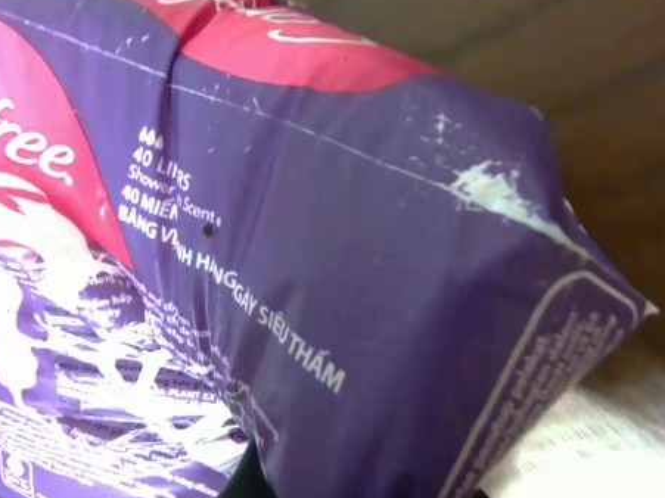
The z-distance from the camera to the spot at column 359, row 364 is 0.066 m.
The z-distance from the camera to the spot at column 425, row 49 is 0.109 m.
Measured from the camera, the closer of the spot at column 659, row 369 and the spot at column 540, row 358 is the spot at column 540, row 358.
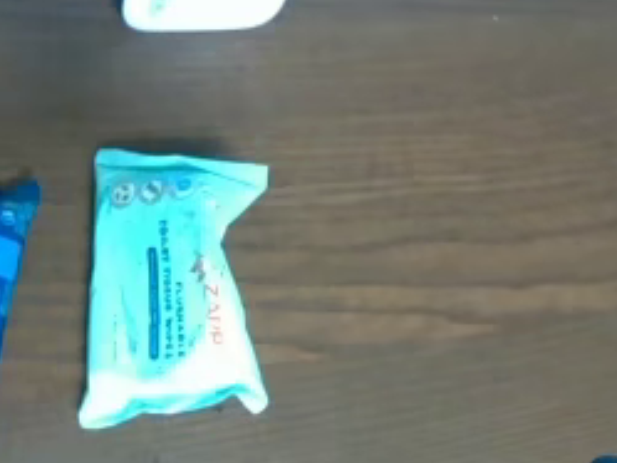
The z-distance from the camera to the spot at column 610, row 199 is 0.506 m.
The z-distance from the camera to the spot at column 494, row 441 is 0.427 m.
Measured from the camera, the closer of the spot at column 615, row 278 and the spot at column 268, row 248 is the spot at column 268, row 248.
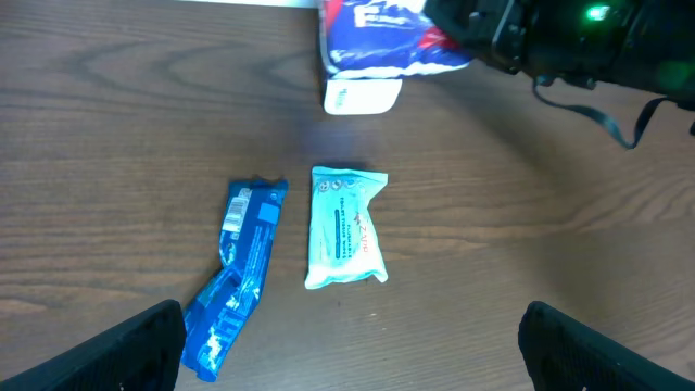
The z-distance from the camera to the spot at column 476, row 282 is 0.407 m.
The z-distance from the camera to the spot at column 382, row 314 is 0.371 m.
Measured from the camera, the closer of the spot at column 431, row 179 and the spot at column 417, row 337 is the spot at column 417, row 337.
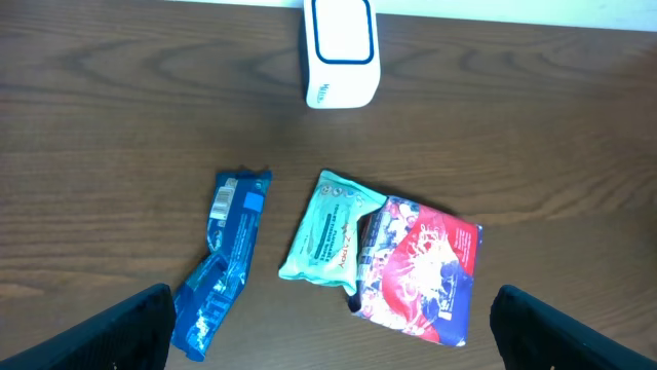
The z-distance from the camera to the spot at column 85, row 176 is 0.344 m.
The z-distance from the camera to the spot at column 343, row 62 is 0.385 m.
Measured from the camera, the closer of the spot at column 195, row 346 and the spot at column 407, row 102 is the spot at column 195, row 346.
